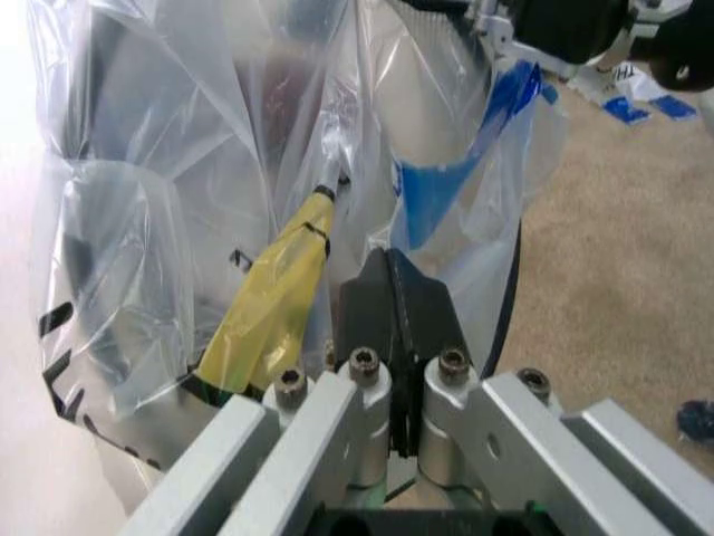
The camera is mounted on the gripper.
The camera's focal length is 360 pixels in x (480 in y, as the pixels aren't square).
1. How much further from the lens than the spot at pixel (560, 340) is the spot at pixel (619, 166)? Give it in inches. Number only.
8.2
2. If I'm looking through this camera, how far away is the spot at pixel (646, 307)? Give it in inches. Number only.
20.8
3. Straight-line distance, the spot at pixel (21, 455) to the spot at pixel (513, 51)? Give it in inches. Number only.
21.4
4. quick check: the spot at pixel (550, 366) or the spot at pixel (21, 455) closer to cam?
spot at pixel (21, 455)
